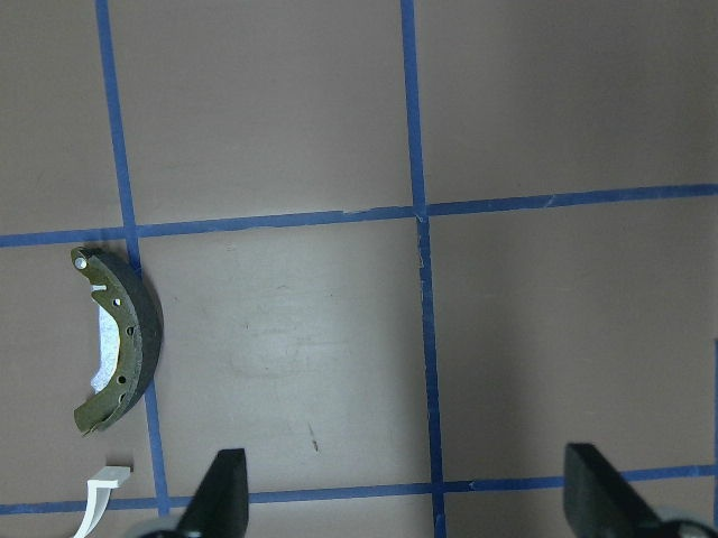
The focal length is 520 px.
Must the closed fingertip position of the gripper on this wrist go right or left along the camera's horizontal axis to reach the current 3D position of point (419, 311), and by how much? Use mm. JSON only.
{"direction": "right", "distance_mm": 35}

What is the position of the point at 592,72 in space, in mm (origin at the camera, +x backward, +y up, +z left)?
(-406, 156, -180)

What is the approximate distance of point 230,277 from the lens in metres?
0.432

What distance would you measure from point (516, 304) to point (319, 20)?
0.276 metres

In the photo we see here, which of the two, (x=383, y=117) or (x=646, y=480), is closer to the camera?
(x=383, y=117)

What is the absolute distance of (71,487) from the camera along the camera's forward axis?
0.459 m

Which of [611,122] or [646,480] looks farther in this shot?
[646,480]

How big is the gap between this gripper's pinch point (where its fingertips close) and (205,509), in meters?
0.066

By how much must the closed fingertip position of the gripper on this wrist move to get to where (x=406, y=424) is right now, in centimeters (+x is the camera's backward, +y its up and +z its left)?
(-28.4, -7.4, -2.6)

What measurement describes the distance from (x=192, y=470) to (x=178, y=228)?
211mm

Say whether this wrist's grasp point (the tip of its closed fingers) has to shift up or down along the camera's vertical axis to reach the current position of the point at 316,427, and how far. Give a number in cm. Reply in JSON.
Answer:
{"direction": "down", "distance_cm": 7.7}

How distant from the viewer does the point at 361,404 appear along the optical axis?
1.454 ft

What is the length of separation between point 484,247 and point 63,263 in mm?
350

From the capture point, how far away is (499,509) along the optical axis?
0.452 meters

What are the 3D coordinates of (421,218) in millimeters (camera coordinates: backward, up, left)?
(-423, 43, -48)

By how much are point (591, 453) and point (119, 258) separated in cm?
39.5

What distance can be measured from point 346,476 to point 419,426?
0.078 meters

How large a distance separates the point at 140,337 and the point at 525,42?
38.3 centimetres

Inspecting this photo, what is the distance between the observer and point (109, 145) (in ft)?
1.382

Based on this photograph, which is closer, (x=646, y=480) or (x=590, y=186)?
(x=590, y=186)

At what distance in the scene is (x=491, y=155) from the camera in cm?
41.6

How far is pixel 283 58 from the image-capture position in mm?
410

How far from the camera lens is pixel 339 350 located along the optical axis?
0.438 m

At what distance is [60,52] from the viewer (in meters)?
0.413

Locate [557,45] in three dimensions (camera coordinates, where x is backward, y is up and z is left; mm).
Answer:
(-404, 176, -152)
